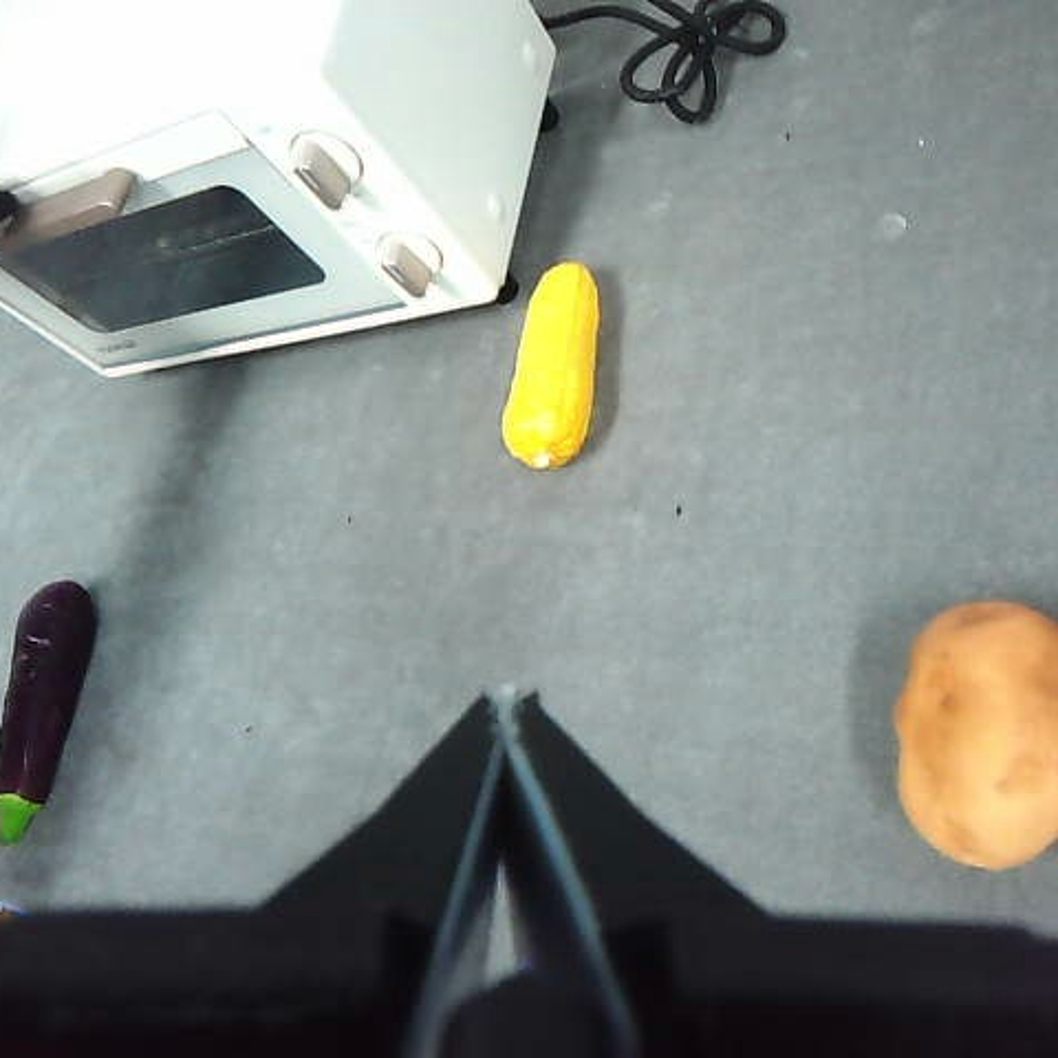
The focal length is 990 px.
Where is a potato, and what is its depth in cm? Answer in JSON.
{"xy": [997, 732], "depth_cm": 32.5}
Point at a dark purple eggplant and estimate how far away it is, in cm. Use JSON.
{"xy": [45, 699], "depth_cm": 63.2}
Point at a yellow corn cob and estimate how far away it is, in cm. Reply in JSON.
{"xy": [552, 362], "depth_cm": 52.6}
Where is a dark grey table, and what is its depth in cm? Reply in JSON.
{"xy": [739, 549], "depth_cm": 46.6}
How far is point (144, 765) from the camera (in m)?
0.599
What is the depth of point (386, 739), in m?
0.520
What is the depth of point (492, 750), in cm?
11.0
